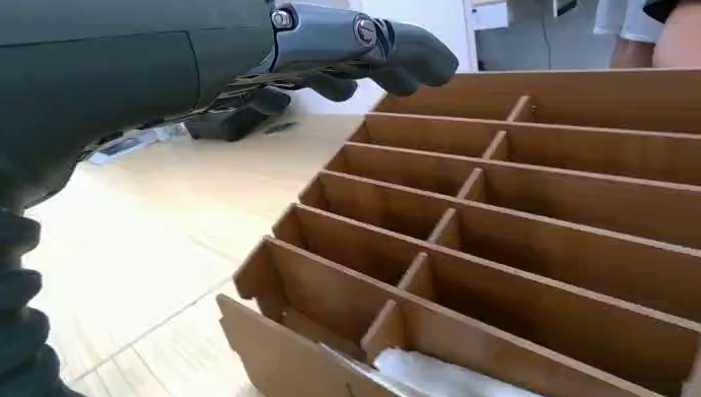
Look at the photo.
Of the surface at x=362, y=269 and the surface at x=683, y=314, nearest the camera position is the surface at x=683, y=314.
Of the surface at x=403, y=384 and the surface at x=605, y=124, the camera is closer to the surface at x=403, y=384.
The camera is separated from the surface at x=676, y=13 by 550mm.
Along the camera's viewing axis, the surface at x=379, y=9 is 432mm out.
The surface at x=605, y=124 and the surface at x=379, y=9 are 289mm apart.
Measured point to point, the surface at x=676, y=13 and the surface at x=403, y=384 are 627mm apart.
